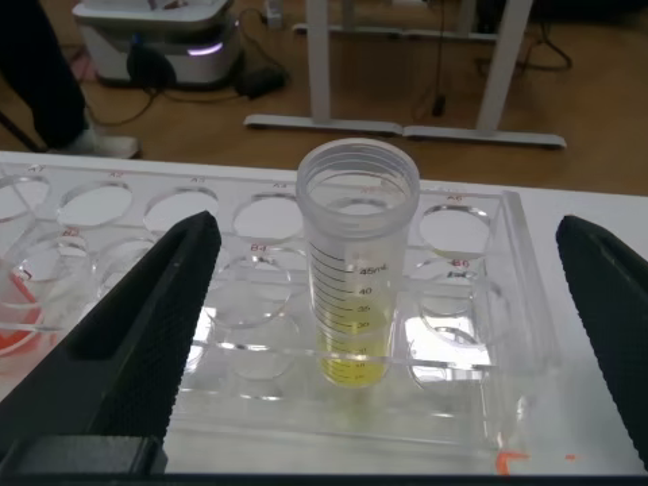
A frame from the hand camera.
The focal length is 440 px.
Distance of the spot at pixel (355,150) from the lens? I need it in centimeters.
11.3
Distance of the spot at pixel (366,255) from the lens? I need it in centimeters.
10.8
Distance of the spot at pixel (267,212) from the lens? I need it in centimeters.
27.9
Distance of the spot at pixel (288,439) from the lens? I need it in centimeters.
18.2
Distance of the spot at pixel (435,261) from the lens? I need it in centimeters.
15.9
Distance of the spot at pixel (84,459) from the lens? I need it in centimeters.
7.2
